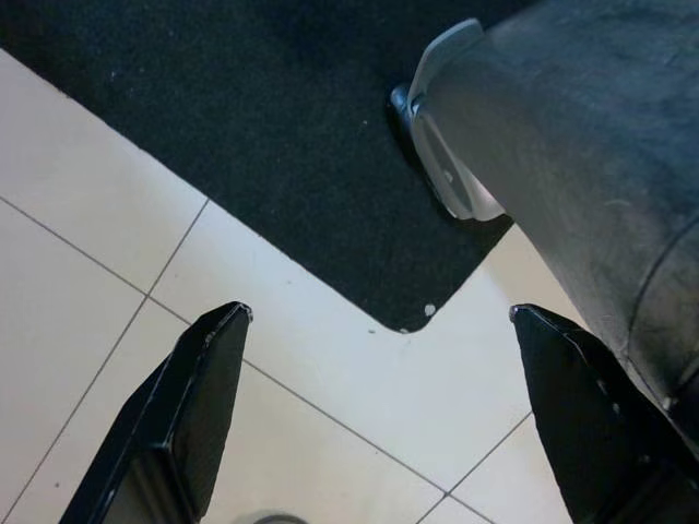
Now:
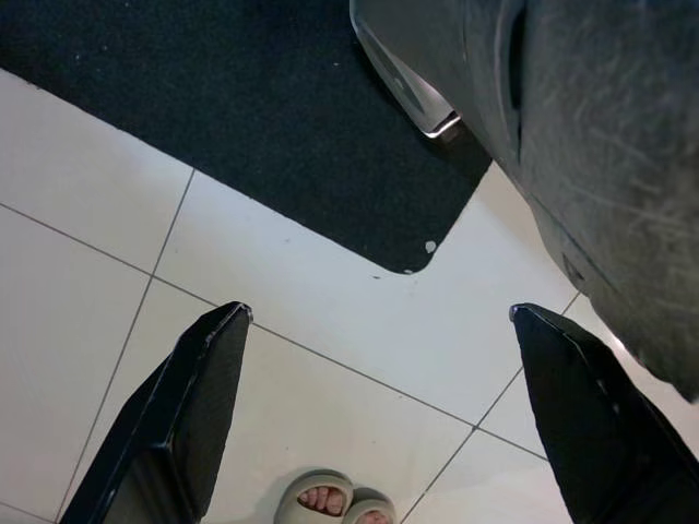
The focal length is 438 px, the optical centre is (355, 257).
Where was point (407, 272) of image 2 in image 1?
[403, 331]
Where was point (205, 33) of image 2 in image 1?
[243, 72]
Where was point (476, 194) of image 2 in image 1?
[482, 266]
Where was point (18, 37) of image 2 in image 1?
[58, 47]
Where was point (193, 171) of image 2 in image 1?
[207, 201]
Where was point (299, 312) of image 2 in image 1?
[289, 354]
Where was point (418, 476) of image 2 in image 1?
out of view
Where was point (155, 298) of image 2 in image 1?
[146, 319]
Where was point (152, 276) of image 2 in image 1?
[147, 296]
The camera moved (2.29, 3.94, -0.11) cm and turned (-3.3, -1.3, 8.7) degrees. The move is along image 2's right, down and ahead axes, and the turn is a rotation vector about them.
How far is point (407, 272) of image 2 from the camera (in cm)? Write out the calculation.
Match in image 1: (403, 331)
Lens distortion: small
With the camera's turn undone = (403, 331) rotated by (3.3, 1.3, -8.7) degrees = (421, 297)
Shift in y = 297 − 272 = 25 px
Pixels from centre = 297 − 257 = 40 px
Depth = (focal length × move down − pixels from centre × move ahead) / shift = (438 × 3.94 − 40 × (-0.11)) / 25 = (1725.72 − (-4.4)) / 25 = 1730.12 / 25 = 69.2 cm
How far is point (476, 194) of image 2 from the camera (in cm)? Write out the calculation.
Match in image 1: (482, 266)
Lens distortion: small
With the camera's turn undone = (482, 266) rotated by (3.3, 1.3, -8.7) degrees = (491, 221)
Shift in y = 221 − 194 = 27 px
Pixels from centre = 221 − 257 = -36 px
Depth = (focal length × move down − pixels from centre × move ahead) / shift = (438 × 3.94 − (-36) × (-0.11)) / 27 = (1725.72 − 3.96) / 27 = 1721.76 / 27 = 63.8 cm
